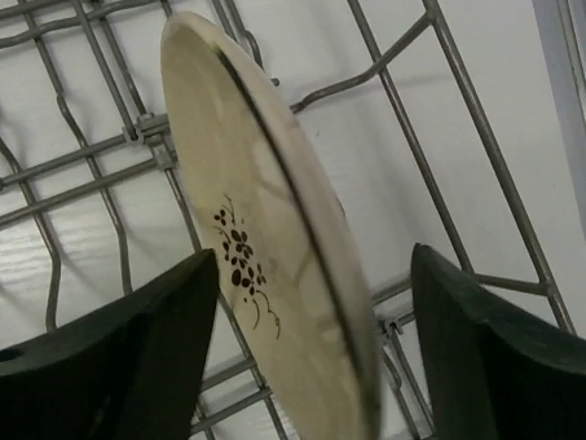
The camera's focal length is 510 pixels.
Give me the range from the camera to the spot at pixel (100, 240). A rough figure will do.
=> approx. 0.23 metres
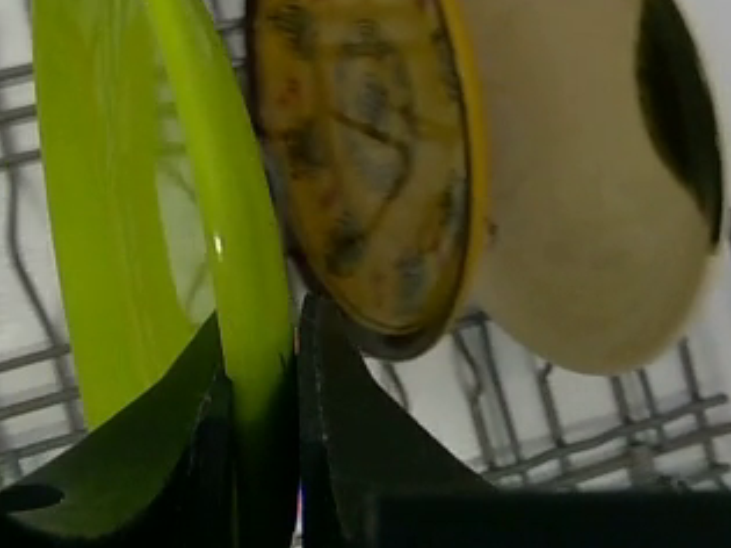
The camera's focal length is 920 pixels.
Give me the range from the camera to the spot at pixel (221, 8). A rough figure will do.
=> approx. 0.33 metres
